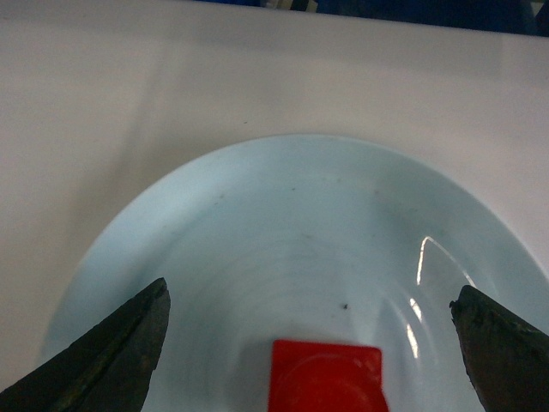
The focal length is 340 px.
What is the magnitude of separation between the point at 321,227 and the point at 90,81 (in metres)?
0.149

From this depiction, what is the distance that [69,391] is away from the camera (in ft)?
0.201

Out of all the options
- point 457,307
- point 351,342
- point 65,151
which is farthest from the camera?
point 65,151

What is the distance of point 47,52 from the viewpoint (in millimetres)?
194

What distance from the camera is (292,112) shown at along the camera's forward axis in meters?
0.172

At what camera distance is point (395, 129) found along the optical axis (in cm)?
16.8

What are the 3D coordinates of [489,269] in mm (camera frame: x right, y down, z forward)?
(80, 22, 132)

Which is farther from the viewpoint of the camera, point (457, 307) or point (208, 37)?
point (208, 37)

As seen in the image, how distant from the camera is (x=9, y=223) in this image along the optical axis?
159 mm

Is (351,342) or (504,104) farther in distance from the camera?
(504,104)

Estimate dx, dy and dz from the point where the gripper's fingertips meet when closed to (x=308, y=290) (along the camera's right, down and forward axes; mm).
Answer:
(2, 9, 39)

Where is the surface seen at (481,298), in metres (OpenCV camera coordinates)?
(0.053, 0.022, 0.090)

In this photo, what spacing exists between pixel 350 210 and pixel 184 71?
117mm

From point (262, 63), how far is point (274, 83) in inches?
0.60

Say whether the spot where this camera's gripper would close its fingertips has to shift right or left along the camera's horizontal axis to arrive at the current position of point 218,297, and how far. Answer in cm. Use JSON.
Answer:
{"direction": "left", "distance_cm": 3.4}

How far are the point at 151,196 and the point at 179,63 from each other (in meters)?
0.085

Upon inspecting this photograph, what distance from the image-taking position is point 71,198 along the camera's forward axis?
0.161m

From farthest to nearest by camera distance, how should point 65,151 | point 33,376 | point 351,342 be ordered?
point 65,151 → point 351,342 → point 33,376

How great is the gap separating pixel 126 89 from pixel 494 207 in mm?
191

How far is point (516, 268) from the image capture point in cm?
12.9

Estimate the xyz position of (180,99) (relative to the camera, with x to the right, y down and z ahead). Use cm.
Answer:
(-5.2, -6.0, 17.9)

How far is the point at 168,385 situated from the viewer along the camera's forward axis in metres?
0.130

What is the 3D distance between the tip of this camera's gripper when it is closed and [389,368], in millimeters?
55

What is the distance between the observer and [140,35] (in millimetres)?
196

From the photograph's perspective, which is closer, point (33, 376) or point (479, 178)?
point (33, 376)

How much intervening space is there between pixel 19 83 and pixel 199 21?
10.5 cm

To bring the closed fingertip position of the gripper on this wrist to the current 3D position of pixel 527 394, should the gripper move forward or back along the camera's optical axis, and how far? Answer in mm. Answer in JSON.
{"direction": "back", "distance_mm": 27}
